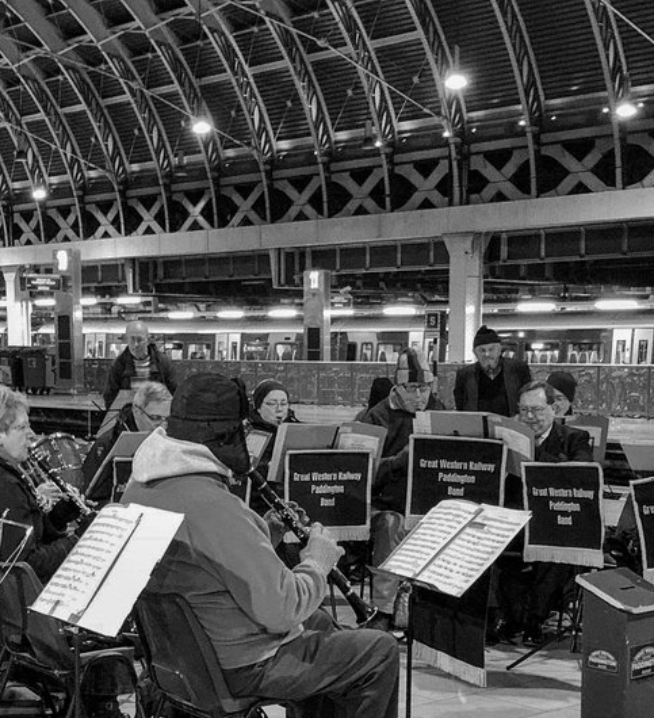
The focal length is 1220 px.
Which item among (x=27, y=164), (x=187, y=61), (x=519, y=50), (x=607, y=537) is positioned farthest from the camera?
(x=27, y=164)

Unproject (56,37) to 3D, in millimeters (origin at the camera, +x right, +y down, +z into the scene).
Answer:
(-6881, -8171, 30933)

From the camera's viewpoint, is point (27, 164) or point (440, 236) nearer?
point (440, 236)

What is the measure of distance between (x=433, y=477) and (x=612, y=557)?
1312 mm

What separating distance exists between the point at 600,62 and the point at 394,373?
1018cm

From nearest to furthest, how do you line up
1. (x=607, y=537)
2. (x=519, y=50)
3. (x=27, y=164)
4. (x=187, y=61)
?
(x=607, y=537) < (x=519, y=50) < (x=187, y=61) < (x=27, y=164)

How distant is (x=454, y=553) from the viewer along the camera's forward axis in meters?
4.78

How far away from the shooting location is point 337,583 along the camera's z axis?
18.1ft

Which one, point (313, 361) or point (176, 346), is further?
point (176, 346)

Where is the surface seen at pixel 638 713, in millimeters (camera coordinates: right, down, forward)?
(1144, 1301, 4464)

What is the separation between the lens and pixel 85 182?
34831mm

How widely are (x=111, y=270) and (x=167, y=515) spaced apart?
103 ft

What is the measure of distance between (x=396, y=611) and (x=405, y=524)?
578 mm

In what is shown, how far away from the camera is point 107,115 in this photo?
3312 cm

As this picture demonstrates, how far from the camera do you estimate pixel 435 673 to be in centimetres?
725

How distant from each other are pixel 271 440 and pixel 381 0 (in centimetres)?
1839

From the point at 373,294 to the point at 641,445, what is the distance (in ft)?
108

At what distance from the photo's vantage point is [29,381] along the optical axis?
2771cm

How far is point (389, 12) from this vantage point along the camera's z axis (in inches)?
1019

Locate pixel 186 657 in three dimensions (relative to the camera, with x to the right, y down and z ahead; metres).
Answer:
(-0.49, 1.05, 4.27)

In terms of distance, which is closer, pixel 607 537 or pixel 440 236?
pixel 607 537

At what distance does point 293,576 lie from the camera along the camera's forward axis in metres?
4.36

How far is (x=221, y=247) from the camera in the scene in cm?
3107
